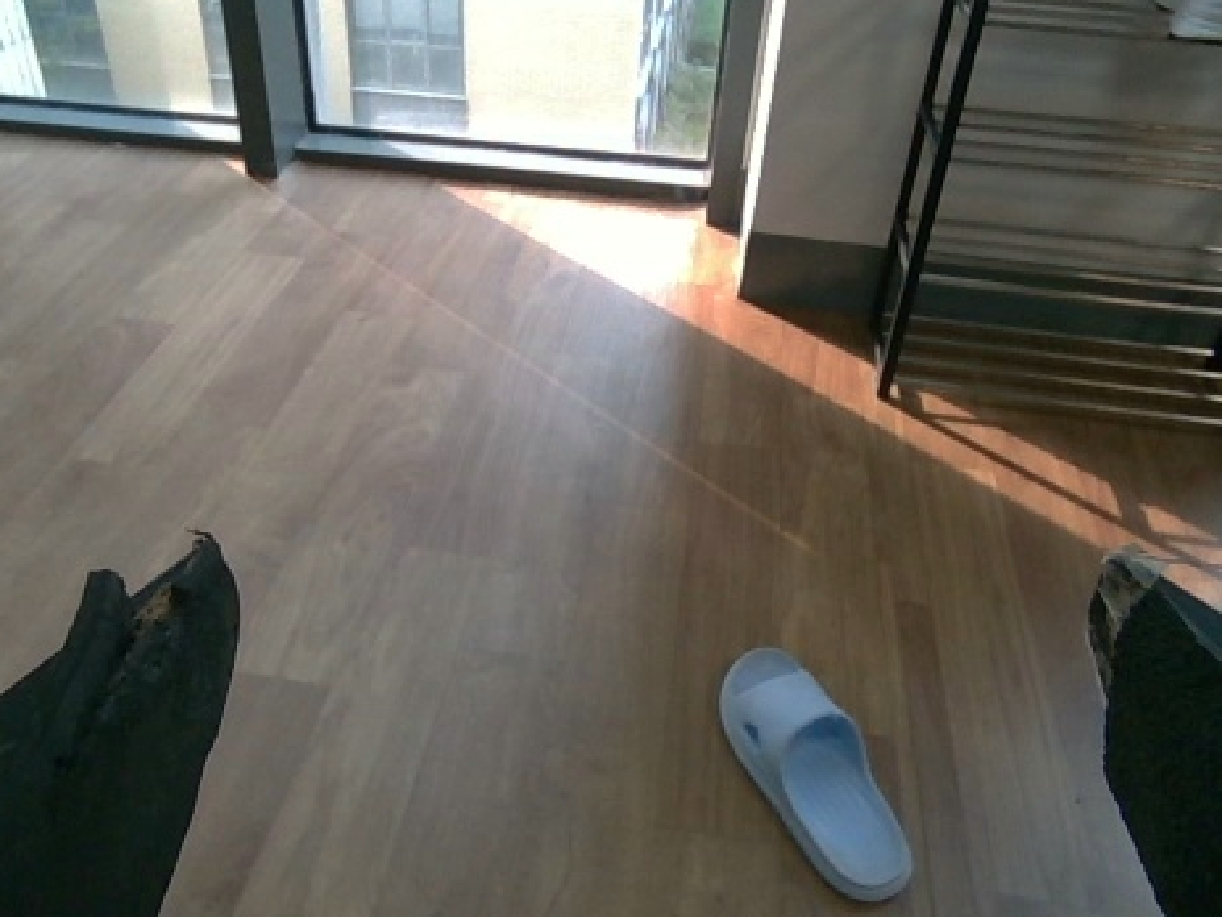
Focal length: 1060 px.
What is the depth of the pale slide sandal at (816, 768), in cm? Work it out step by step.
Real span ≈ 22.7 cm
Edges: (741, 660), (900, 890)
Span in pixels = √((900 - 741)² + (890 - 660)²) = 280 px
Depth = focal length · real span / span in pixels = 1060 · 22.7 / 280 = 85.9 cm
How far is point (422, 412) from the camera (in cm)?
127.5
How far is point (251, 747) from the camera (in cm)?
88.1
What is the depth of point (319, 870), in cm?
79.4
